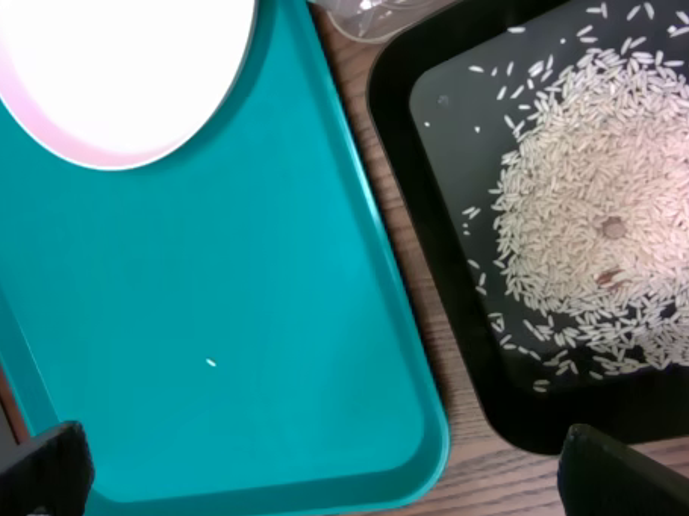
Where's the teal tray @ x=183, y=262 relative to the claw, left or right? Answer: left
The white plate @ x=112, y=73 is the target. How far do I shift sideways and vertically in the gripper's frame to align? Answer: left 12.2 cm / up 5.8 cm
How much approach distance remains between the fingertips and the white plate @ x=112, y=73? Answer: 22.9 cm
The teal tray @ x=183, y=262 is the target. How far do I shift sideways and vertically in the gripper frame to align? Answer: left 8.5 cm / down 4.8 cm
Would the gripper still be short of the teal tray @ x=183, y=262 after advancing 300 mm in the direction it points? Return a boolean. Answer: false
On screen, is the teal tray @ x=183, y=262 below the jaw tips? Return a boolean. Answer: false
